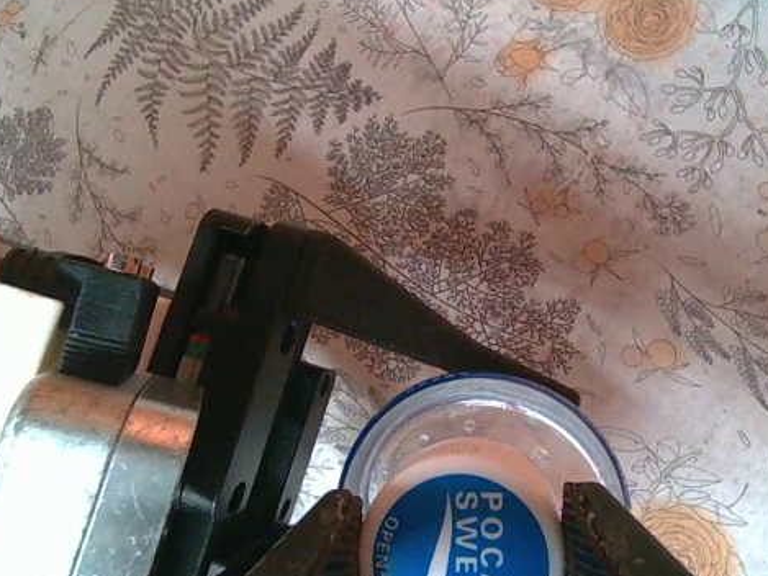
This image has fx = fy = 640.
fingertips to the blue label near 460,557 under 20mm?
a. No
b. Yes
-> b. Yes
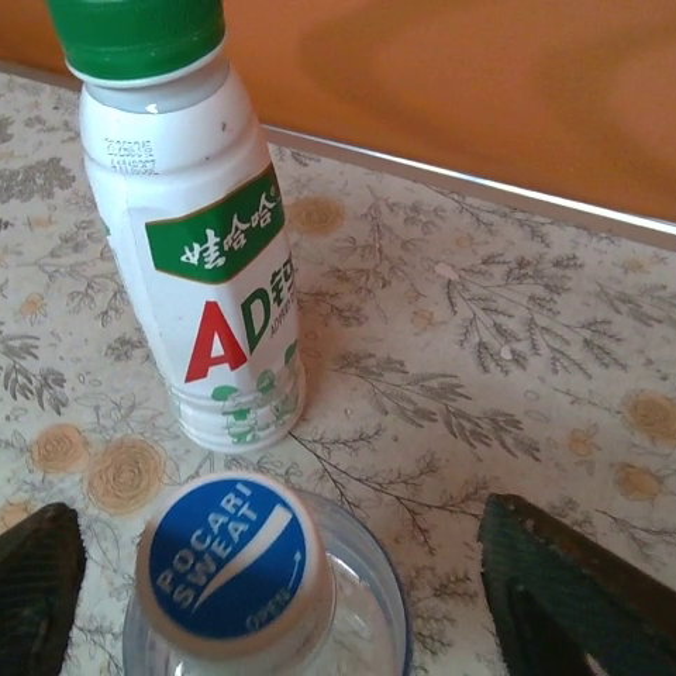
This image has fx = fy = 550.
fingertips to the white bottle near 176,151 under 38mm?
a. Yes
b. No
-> b. No
